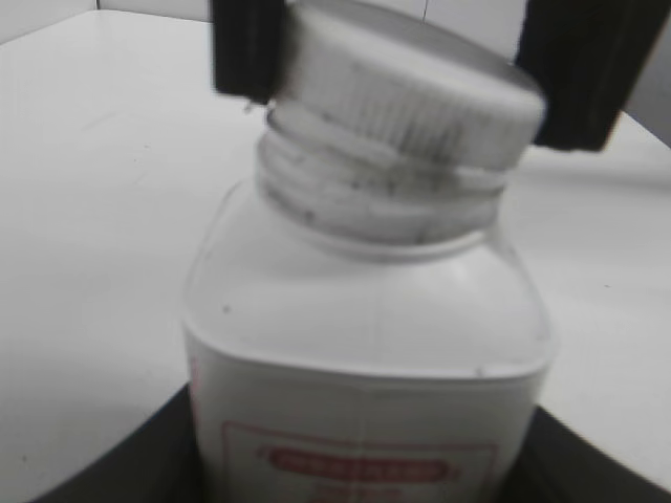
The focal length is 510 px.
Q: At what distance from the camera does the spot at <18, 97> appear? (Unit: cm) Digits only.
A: 37.4
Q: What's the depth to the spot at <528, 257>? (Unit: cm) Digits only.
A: 27.1
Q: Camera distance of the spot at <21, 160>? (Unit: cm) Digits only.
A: 29.8
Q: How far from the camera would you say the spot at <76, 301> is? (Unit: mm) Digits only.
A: 207
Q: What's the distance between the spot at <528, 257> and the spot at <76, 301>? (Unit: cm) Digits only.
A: 21.5
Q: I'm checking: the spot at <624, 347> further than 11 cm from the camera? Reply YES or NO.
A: YES.
